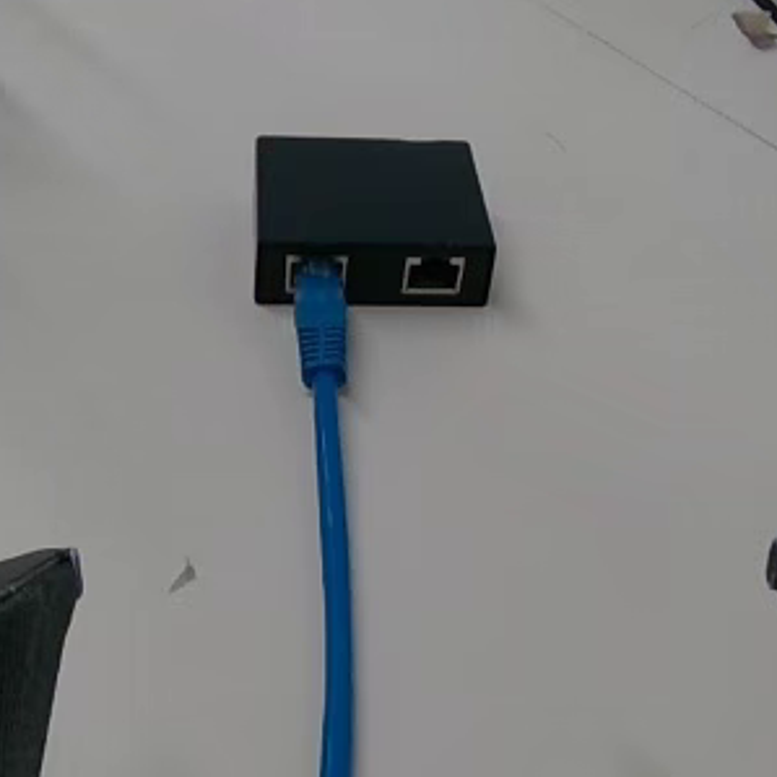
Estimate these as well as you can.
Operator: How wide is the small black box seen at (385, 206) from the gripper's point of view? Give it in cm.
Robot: 5.2 centimetres.
